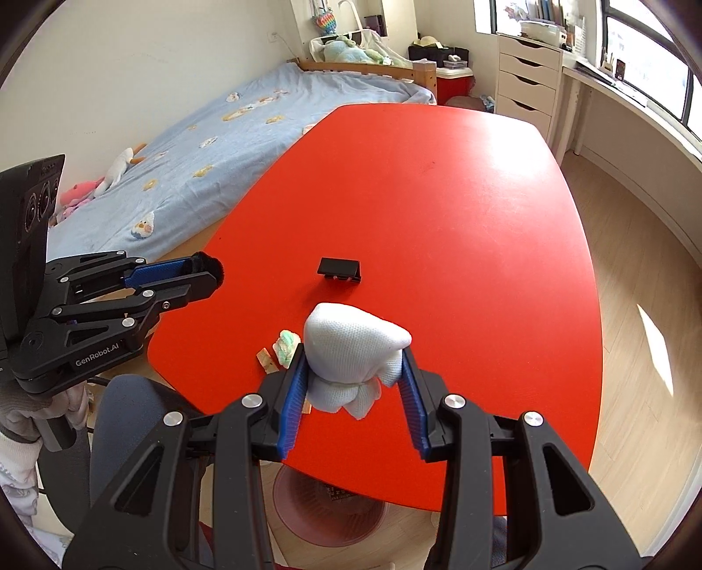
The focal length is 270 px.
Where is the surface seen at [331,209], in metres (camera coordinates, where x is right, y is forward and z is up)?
(-0.025, 0.356, 0.101)

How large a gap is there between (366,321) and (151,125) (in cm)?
181.1

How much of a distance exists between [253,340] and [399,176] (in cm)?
30.3

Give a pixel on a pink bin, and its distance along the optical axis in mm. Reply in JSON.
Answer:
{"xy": [327, 511], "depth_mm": 457}

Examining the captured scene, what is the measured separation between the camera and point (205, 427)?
0.069 m

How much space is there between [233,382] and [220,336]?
58 millimetres

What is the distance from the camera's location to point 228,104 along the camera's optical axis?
1.164 meters

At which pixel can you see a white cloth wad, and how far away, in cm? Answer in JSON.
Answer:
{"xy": [353, 351], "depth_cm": 9.3}

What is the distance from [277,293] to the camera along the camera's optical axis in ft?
0.954

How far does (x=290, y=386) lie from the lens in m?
0.086

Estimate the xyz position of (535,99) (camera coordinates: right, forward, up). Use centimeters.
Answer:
(88.4, 82.7, 88.2)

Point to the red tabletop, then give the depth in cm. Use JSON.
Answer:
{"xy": [461, 197], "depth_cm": 33.1}

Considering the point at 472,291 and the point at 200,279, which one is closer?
the point at 200,279

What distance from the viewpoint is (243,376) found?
0.789 ft

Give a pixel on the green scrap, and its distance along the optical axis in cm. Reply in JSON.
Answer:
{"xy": [286, 347], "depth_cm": 23.3}

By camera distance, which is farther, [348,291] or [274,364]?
[348,291]

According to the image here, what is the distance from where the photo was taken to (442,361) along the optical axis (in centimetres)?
21.9

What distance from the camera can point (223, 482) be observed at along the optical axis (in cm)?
4.4

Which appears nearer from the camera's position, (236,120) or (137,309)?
(137,309)

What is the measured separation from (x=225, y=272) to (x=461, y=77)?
2071mm

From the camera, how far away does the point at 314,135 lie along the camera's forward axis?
518 mm
